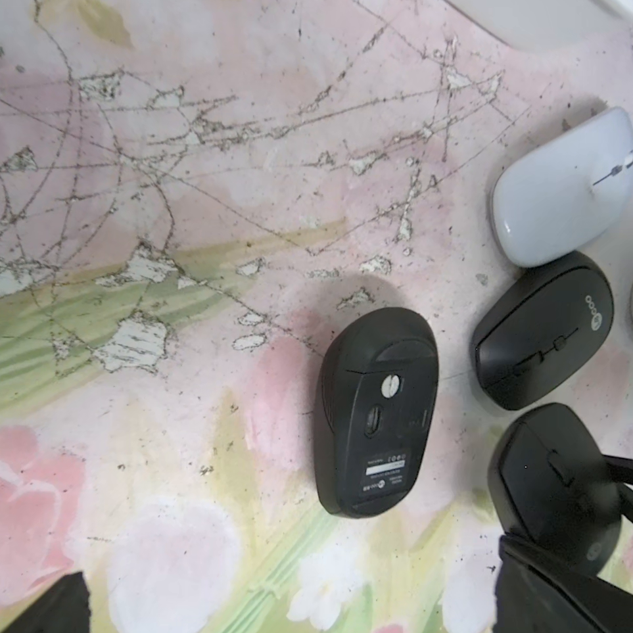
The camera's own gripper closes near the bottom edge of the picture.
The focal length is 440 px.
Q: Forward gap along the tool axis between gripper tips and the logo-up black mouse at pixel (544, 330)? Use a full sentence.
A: The remaining forward travel before the fingers are even with the logo-up black mouse at pixel (544, 330) is 149 millimetres.
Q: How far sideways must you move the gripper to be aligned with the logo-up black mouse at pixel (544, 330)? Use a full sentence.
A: The lateral move that lines the hand up with the logo-up black mouse at pixel (544, 330) is 132 millimetres right.
